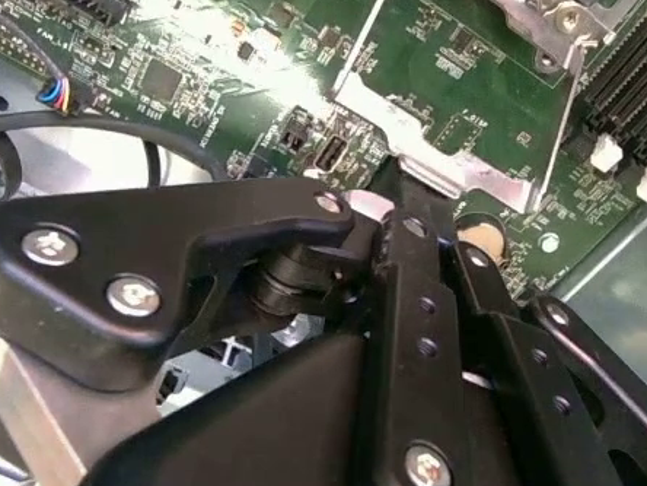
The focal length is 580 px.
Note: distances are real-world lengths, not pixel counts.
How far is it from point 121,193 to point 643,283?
18.8cm

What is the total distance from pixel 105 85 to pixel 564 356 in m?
0.16

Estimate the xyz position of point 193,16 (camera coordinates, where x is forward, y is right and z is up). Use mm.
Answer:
(178, -40, 69)

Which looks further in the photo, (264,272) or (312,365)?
(264,272)

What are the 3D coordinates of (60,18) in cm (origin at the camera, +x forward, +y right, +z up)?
(18.2, -8.1, 7.0)

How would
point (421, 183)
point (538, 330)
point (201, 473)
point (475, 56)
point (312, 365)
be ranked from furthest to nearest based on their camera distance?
point (475, 56)
point (421, 183)
point (538, 330)
point (312, 365)
point (201, 473)

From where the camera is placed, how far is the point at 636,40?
16.6 centimetres

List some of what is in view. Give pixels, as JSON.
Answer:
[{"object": "cpu cover", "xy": [452, 167]}]

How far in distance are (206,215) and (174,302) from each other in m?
0.02

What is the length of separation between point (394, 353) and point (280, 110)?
5.16 inches

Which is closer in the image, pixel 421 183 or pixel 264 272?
pixel 264 272

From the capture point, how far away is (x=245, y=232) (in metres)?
0.10

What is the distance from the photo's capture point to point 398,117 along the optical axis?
0.616ft

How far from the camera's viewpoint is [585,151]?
0.567 feet

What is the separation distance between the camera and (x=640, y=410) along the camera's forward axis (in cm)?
9.6

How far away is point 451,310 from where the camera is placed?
0.10 metres

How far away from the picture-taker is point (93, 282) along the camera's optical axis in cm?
7.1

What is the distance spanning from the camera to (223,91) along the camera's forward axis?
19.0 cm
